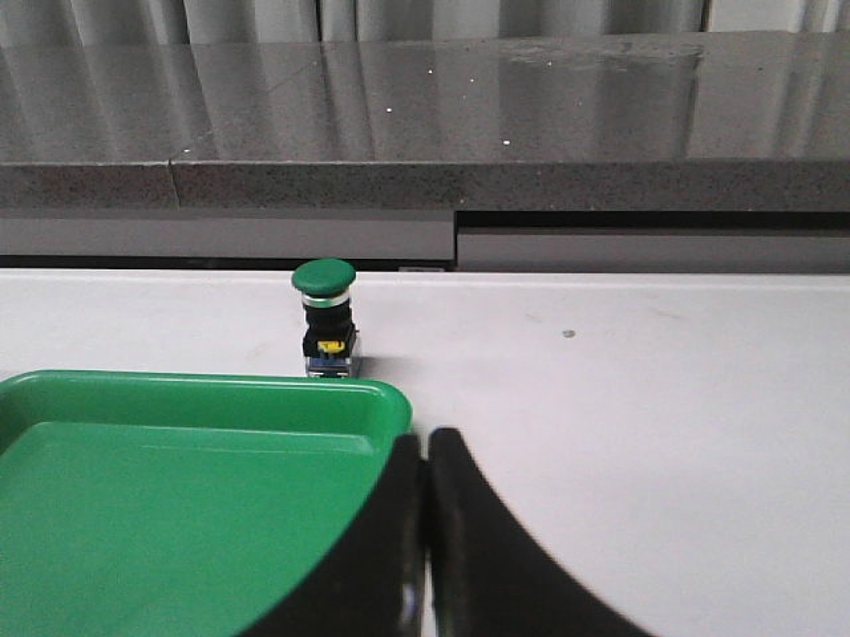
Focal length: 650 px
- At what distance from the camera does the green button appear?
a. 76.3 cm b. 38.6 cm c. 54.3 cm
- b
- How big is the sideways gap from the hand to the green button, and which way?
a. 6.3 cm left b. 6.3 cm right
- a
